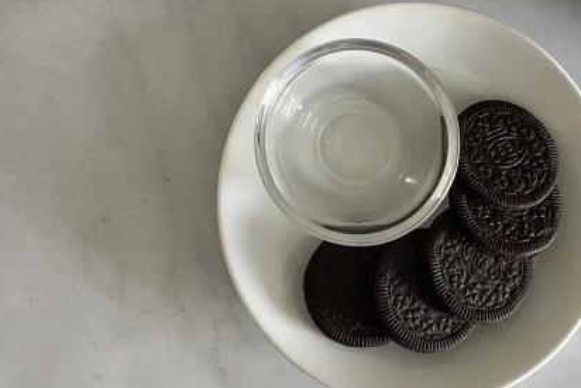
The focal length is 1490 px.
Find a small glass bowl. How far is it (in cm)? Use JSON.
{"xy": [357, 141], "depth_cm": 65.4}
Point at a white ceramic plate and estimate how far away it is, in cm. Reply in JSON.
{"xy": [556, 271], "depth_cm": 64.0}
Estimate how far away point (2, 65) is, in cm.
66.9
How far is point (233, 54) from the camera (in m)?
0.673
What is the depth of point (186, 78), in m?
0.670
